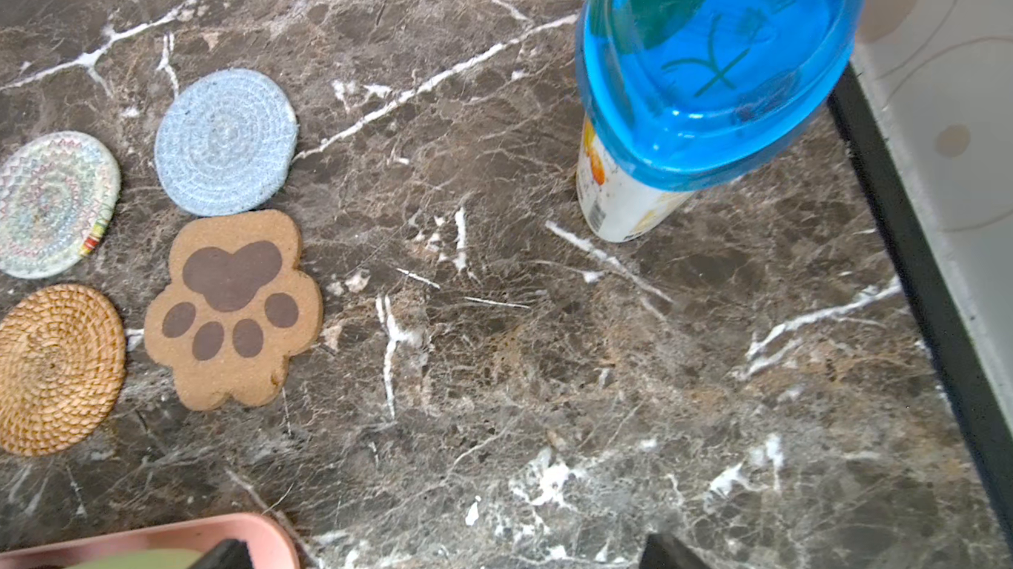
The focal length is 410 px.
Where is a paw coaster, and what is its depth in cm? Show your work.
Location: (235, 316)
Edges: (219, 217), (243, 403)
Size in pixels = √((243 - 219)² + (403 - 217)²) = 188 px
Real size ≈ 11.8 cm
Distance = focal length × real size / size in pixels = 410 × 11.8 / 188 = 25.7 cm
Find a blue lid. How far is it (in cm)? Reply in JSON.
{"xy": [712, 51], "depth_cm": 15.2}
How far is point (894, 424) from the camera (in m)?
0.21
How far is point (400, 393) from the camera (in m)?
0.24
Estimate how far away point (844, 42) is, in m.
0.14
